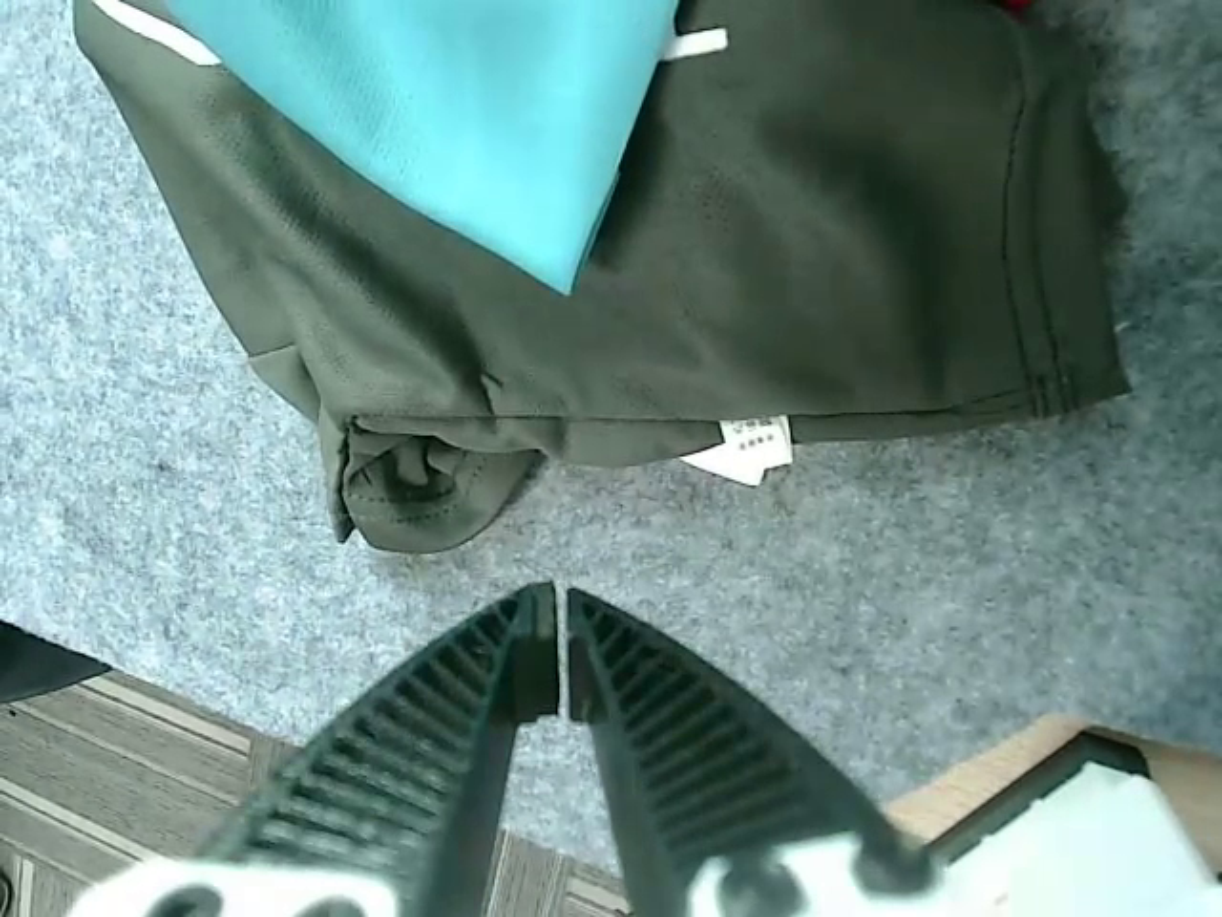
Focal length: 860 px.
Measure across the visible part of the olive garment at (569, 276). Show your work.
Real span: about 21.9 cm
Endpoints: (203, 276), (1102, 276)
Apparent span = 1102 - 203 = 899 px
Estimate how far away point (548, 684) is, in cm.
11.9
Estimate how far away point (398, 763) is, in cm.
9.1
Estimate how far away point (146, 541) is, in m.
0.287
